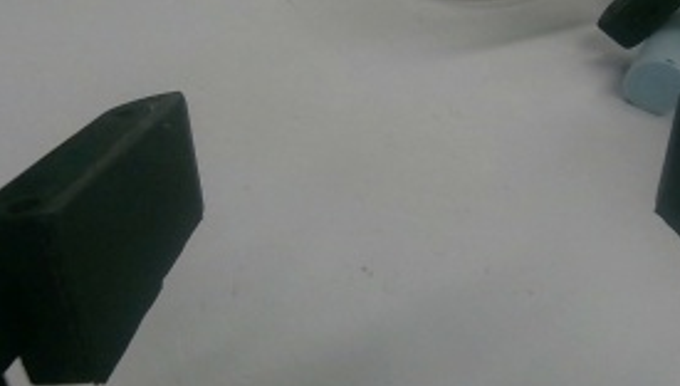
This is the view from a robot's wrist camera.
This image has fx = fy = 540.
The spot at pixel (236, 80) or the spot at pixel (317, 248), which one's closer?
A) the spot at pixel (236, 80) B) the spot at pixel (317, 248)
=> B
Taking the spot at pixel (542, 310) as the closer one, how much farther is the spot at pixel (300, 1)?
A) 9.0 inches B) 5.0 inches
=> B
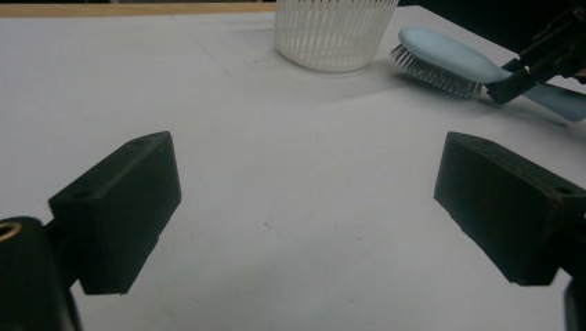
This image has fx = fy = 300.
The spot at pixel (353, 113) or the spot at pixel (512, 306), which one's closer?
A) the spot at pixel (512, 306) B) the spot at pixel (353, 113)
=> A
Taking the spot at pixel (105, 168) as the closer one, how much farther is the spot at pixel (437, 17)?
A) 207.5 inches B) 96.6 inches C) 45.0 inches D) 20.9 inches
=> D
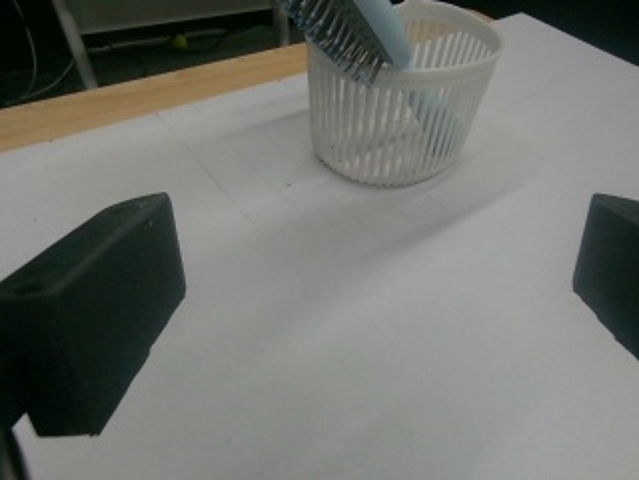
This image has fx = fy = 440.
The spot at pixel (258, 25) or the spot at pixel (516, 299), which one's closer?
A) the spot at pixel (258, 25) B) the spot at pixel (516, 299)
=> B
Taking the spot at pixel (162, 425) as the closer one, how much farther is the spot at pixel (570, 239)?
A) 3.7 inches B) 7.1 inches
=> A
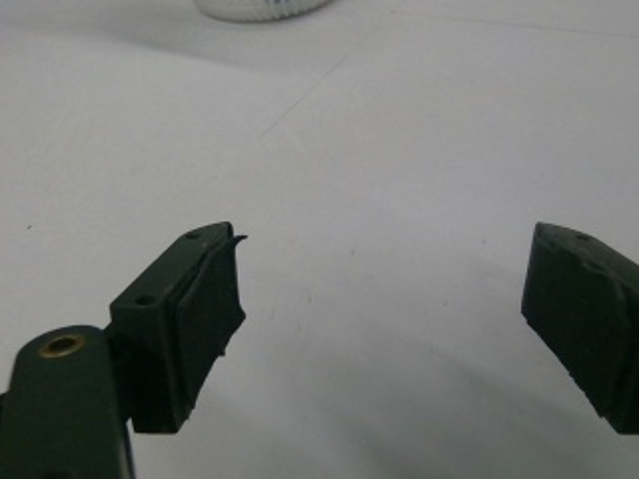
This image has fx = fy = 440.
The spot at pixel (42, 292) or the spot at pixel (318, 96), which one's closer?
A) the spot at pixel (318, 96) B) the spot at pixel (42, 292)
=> B
